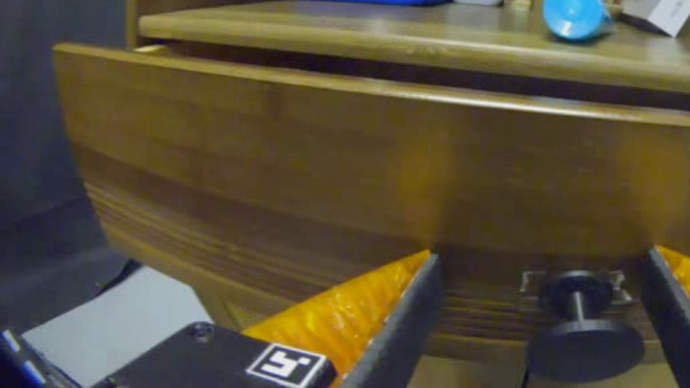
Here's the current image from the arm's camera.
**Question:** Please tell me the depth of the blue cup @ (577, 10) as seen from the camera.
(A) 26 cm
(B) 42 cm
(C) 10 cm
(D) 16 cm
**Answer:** D

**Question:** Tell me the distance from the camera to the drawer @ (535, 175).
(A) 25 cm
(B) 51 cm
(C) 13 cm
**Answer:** C

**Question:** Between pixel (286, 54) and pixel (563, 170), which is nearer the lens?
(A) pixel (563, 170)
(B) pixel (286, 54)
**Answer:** A

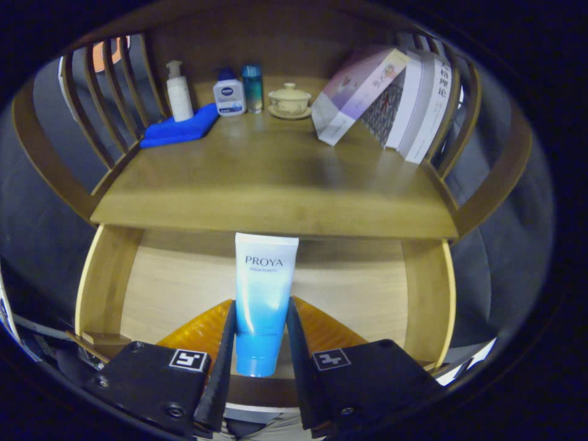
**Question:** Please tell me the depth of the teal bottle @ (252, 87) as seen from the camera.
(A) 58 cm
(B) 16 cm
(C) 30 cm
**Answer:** C

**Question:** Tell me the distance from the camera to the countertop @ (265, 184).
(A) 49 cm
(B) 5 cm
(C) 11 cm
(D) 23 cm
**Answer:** D

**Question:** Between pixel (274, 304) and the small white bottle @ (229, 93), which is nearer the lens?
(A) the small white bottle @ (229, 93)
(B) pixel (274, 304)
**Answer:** B

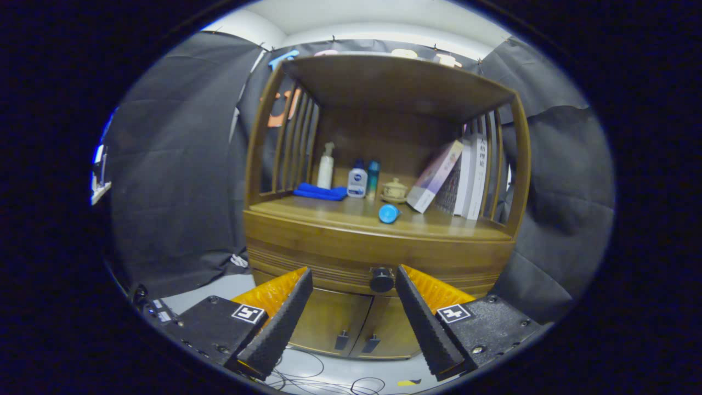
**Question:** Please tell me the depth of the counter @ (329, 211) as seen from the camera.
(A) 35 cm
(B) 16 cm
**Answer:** A

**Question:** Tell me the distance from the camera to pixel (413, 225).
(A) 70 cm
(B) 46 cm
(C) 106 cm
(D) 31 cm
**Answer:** D

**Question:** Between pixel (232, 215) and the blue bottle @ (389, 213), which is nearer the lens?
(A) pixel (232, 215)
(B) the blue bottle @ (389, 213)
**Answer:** B

